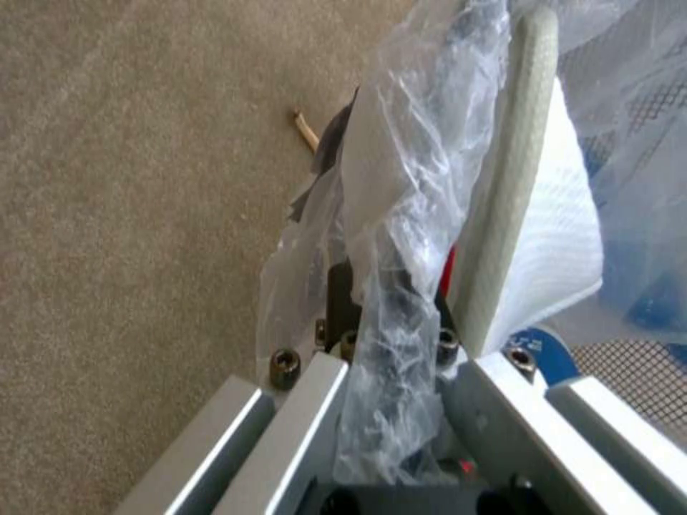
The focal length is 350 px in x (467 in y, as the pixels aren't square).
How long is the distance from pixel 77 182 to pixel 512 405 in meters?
0.482

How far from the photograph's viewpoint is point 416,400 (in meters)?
0.099

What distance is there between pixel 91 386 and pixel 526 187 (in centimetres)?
44.5

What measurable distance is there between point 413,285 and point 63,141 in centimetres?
47.1

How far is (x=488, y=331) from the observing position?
11.9 centimetres

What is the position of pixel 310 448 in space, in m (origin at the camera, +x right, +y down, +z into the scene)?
(-0.007, 0.030, 0.075)

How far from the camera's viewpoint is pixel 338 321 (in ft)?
0.382

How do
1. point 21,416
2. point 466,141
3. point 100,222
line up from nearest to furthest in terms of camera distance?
point 466,141 < point 21,416 < point 100,222

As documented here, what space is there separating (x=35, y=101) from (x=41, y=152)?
4.8 centimetres

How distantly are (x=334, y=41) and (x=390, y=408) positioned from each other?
623mm

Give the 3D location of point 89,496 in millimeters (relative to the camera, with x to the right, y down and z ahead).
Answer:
(-262, 184, 357)

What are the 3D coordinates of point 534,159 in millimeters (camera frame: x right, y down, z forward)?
(61, -24, 108)

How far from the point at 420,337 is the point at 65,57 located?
0.524 meters

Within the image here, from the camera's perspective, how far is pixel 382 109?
0.109 metres

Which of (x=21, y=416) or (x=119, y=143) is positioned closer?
(x=21, y=416)

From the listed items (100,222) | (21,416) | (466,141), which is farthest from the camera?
(100,222)

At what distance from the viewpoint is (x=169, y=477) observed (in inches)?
2.59

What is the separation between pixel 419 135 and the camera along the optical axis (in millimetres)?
102

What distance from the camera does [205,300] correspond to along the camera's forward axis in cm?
44.5

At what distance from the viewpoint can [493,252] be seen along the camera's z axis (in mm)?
113

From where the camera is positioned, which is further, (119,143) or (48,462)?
(119,143)

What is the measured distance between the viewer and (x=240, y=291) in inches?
18.29

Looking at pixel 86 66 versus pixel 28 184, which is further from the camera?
pixel 86 66
